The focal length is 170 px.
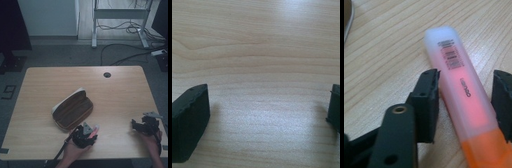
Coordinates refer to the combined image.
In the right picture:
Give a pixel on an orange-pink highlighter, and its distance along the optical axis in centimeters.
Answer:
(461, 82), 10.0 centimeters

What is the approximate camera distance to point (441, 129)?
103 mm

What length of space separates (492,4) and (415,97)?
0.420ft

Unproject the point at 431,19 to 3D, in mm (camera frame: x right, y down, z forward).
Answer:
(3, -56, 147)

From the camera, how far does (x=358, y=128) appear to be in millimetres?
110

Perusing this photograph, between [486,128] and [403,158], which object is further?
[486,128]

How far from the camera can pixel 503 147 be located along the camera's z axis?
74mm

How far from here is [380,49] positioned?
0.136 m

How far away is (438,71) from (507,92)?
0.154ft

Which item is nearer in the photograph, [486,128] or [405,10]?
[486,128]

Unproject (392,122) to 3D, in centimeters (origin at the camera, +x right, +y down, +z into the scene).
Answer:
(-1.4, 1.5, 6.8)

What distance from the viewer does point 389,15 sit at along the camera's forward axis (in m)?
0.152

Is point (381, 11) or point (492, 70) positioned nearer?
point (492, 70)

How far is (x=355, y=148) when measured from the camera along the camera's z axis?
2.66 inches

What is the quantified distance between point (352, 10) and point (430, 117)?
128mm

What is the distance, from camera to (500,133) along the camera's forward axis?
0.078 m

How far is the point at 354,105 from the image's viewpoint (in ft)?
0.383

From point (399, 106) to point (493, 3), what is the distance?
13.5cm
